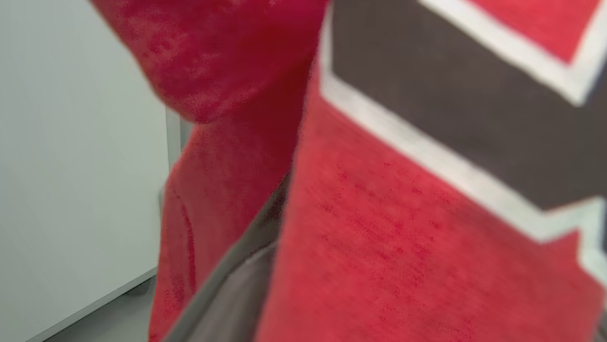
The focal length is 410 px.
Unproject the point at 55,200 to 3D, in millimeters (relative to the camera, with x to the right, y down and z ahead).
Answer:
(-367, 44, 682)

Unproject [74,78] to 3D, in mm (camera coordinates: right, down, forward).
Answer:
(-323, -133, 648)

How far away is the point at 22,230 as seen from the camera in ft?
2.156

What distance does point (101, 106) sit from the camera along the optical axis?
69.1 cm

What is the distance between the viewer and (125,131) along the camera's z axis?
73.9 cm

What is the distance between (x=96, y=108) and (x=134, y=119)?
66 millimetres

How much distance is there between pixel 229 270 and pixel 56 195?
69.8 centimetres

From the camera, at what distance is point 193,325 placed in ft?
0.235

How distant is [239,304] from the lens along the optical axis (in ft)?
0.245

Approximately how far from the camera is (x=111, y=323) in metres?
0.876

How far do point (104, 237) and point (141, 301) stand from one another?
22.2cm

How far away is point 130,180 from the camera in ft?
2.553

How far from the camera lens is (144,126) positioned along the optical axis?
763mm

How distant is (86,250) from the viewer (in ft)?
2.475

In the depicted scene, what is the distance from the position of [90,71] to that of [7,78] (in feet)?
0.342

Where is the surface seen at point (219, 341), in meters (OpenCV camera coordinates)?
(-0.013, 0.028, 0.069)
